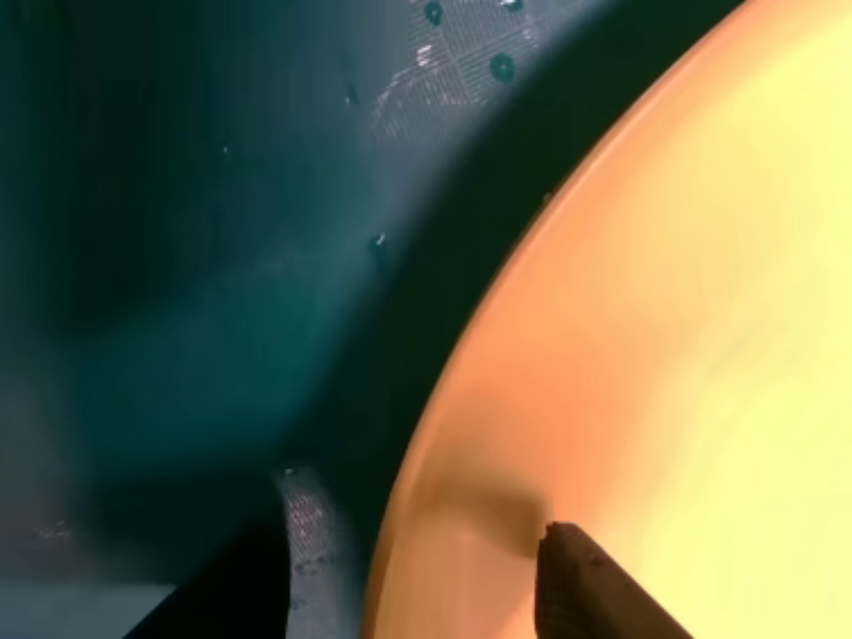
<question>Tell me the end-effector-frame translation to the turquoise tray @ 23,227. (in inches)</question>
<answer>left by 1.6 in, then up by 1.7 in, then forward by 0.1 in</answer>
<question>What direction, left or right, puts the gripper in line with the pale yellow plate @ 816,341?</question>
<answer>right</answer>
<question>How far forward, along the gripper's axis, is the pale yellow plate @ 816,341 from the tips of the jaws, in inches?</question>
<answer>0.7 in</answer>
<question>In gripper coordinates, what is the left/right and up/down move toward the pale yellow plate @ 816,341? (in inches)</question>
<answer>right by 2.2 in, then up by 0.9 in</answer>
